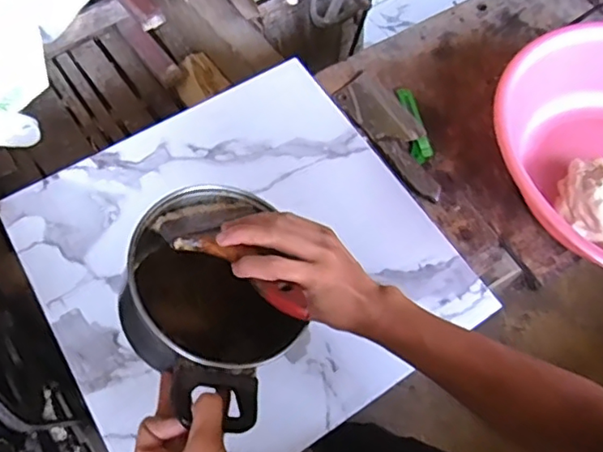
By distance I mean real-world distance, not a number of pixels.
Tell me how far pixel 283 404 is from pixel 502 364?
0.996 ft

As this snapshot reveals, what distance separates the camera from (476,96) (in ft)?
3.088

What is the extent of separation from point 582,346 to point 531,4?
1057 millimetres

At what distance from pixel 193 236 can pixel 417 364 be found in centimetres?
22.3

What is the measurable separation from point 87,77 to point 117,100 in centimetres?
10.4

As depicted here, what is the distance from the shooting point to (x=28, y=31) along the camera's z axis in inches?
43.08

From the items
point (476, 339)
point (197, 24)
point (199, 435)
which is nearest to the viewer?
point (199, 435)

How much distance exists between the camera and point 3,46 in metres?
1.072

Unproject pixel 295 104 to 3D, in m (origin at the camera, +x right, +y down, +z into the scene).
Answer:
(-0.009, -0.192, 0.885)

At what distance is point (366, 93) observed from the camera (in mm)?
910

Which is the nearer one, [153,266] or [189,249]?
[189,249]

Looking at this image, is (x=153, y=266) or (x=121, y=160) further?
(x=121, y=160)

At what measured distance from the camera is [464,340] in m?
0.492

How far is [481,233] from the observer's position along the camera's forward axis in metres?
0.813

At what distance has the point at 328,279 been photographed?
0.465m

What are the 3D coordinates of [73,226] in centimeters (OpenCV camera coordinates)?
(-30.9, -0.1, 78.2)

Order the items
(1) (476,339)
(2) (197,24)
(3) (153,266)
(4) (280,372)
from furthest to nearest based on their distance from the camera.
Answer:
(2) (197,24) → (4) (280,372) → (3) (153,266) → (1) (476,339)

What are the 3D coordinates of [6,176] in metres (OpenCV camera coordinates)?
(-0.629, -0.109, 1.228)

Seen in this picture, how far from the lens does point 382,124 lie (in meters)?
0.880

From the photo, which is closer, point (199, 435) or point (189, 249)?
point (199, 435)

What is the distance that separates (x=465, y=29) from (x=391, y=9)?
1259mm

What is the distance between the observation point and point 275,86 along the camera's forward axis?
893 mm

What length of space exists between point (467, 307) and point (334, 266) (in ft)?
1.137
